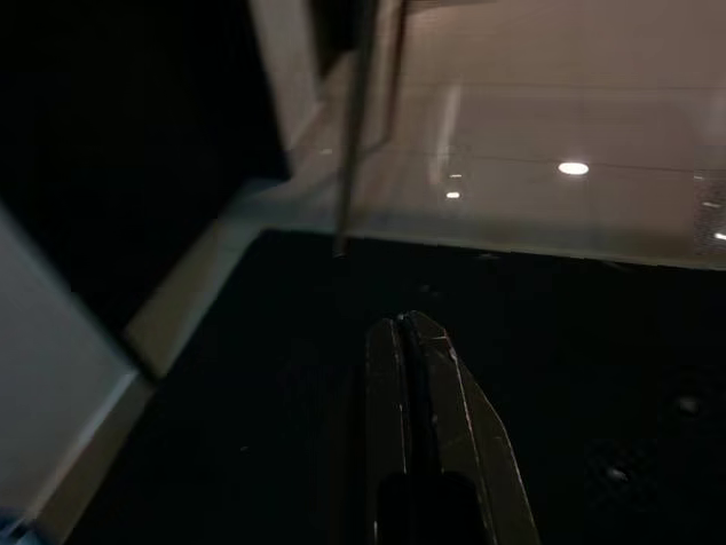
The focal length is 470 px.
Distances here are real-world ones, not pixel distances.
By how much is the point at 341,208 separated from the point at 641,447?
0.783m

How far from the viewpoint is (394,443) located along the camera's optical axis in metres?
0.070

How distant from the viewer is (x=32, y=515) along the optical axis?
77.0 cm

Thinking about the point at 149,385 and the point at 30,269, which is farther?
the point at 149,385

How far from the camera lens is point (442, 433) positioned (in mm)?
70

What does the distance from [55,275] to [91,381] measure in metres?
0.214

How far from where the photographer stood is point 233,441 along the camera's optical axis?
903mm

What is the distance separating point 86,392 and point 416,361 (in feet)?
3.139

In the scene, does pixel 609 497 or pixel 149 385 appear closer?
pixel 609 497

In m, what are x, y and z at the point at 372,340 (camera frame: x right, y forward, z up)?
(0.002, 0.094, -0.014)

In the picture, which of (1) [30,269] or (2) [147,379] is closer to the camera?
(1) [30,269]

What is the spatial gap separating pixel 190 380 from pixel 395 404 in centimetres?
102.3

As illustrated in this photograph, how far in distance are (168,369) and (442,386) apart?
42.08 inches

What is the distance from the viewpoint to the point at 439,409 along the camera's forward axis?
74mm

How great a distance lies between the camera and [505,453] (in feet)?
0.235

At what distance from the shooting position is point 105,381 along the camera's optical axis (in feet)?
2.963

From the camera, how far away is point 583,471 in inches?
31.39

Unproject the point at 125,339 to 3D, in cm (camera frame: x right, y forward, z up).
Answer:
(-47.0, 93.4, -13.3)

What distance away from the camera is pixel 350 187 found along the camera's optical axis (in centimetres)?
110.8

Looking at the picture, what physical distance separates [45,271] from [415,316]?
0.856m

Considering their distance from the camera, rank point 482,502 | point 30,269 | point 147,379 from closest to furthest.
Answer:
point 482,502 < point 30,269 < point 147,379

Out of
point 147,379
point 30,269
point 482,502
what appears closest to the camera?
point 482,502

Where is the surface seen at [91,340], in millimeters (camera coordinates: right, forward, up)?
(-498, 864, -125)
